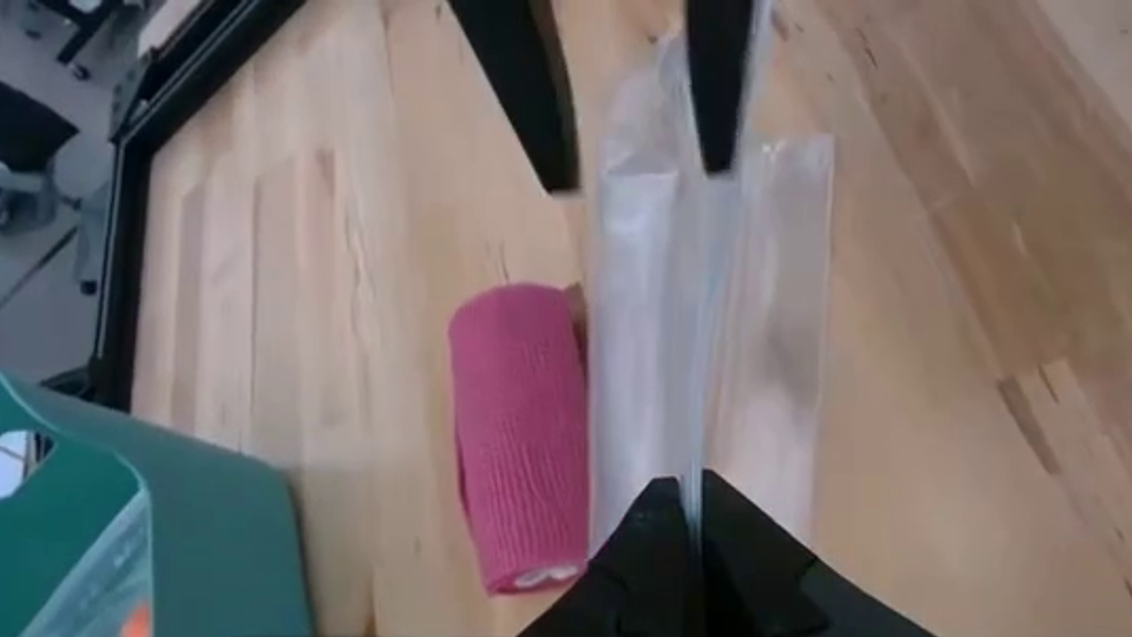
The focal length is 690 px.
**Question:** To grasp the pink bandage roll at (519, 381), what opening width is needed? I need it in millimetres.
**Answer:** 45 mm

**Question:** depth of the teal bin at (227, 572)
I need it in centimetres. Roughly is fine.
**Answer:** 27 cm

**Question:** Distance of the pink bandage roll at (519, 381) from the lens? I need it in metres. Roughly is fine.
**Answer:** 0.23 m

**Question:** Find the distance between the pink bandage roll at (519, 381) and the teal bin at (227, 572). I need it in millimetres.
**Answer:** 149 mm

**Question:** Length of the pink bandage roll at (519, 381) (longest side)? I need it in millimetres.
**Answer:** 102 mm

